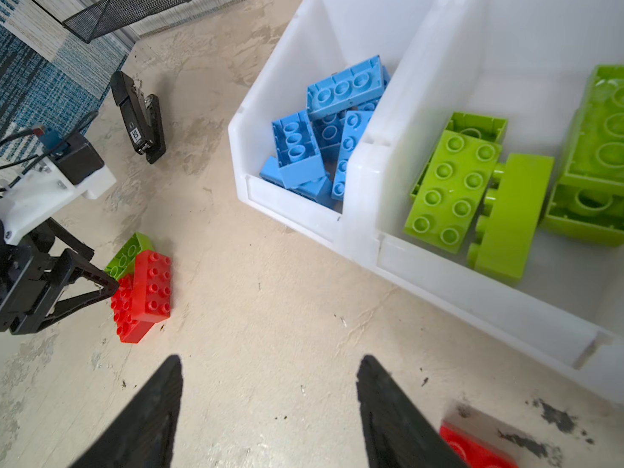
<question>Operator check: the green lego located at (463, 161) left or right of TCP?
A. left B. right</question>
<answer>B</answer>
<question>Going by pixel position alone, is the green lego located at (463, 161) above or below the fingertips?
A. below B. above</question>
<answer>B</answer>
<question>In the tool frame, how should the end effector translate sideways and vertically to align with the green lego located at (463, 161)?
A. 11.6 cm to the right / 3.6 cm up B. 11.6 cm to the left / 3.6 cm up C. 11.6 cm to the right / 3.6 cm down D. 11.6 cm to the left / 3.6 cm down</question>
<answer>A</answer>
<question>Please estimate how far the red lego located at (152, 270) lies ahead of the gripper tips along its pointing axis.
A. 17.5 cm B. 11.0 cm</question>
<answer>A</answer>
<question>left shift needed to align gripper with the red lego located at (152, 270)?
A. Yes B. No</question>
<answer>A</answer>
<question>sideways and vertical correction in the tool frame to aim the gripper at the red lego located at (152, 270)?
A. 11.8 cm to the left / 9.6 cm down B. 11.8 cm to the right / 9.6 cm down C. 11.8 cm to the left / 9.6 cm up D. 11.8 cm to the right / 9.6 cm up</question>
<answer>A</answer>
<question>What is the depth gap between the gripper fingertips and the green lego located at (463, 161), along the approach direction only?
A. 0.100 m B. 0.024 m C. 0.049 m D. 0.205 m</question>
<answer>A</answer>
